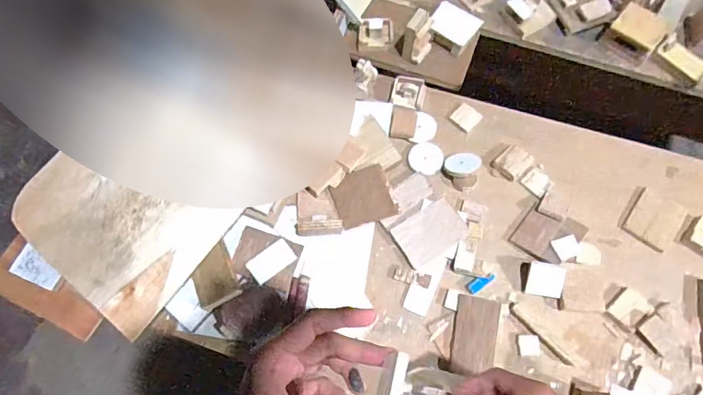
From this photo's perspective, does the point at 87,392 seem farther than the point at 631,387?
Yes

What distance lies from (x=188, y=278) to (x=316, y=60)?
389 mm

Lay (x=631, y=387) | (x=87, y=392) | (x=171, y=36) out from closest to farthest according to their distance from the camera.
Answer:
1. (x=631, y=387)
2. (x=171, y=36)
3. (x=87, y=392)

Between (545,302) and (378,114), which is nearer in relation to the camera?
(545,302)

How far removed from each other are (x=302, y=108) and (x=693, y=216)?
24.26 inches

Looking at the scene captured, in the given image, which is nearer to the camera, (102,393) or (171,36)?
(171,36)

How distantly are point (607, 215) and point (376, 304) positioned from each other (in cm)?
38.2

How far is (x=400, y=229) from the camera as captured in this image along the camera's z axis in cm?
70.2

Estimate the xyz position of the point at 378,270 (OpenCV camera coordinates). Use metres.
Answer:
(0.040, 0.111, 0.693)

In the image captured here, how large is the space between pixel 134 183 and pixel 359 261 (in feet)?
1.149

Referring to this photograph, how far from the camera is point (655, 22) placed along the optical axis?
74.3cm

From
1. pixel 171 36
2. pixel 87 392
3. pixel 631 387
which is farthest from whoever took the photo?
pixel 87 392

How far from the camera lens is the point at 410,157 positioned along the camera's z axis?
749 mm

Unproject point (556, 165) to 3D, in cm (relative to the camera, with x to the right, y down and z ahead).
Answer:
(33.0, -5.2, 74.1)

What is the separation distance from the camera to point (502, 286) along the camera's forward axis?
680 mm

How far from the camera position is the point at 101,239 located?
2.200 feet

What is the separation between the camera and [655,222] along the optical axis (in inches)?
27.53

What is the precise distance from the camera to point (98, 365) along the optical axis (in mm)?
1337

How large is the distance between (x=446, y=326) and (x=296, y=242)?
252mm

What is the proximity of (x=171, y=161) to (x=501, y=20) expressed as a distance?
60.6 cm

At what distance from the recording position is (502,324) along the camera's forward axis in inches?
25.88

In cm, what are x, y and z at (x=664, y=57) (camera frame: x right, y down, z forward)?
(51.1, -22.9, 75.1)

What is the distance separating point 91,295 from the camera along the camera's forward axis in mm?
643
